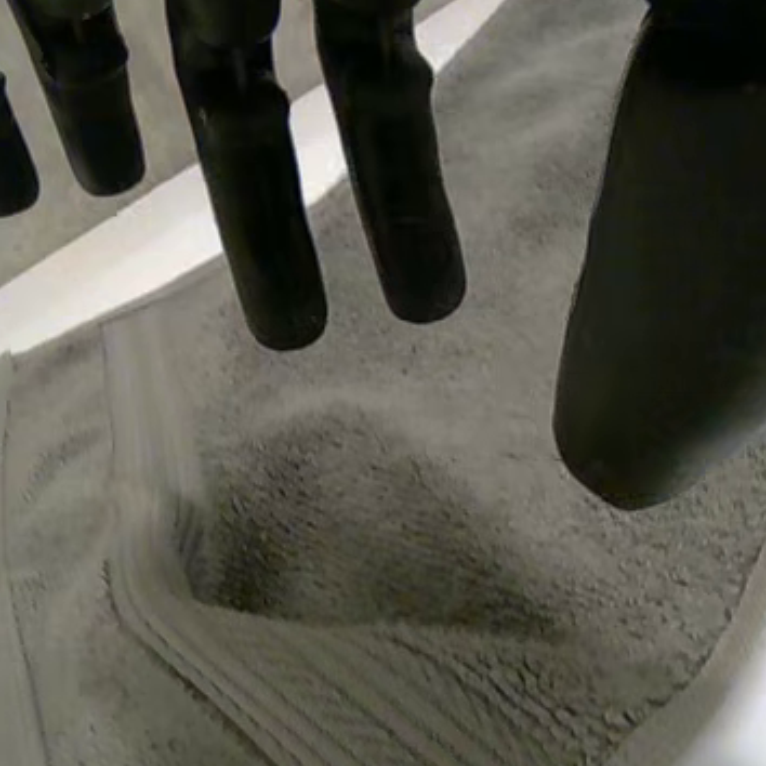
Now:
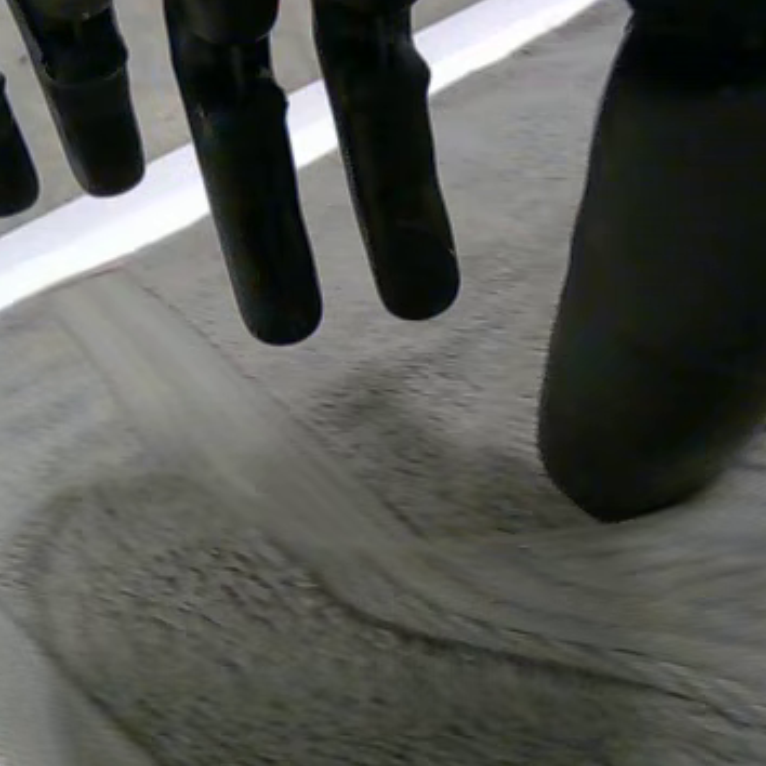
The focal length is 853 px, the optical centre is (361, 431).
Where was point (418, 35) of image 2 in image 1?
hidden
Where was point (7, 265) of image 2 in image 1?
out of view
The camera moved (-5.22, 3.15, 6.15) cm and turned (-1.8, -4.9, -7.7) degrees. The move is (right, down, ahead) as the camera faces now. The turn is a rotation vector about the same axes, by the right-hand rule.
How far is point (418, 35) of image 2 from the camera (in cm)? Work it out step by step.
Same point in image 1: hidden, so can't triangulate
Estimated depth: about 69.4 cm
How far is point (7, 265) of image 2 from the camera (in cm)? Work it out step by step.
Same point in image 1: out of view, so can't triangulate
Estimated depth: about 55.3 cm
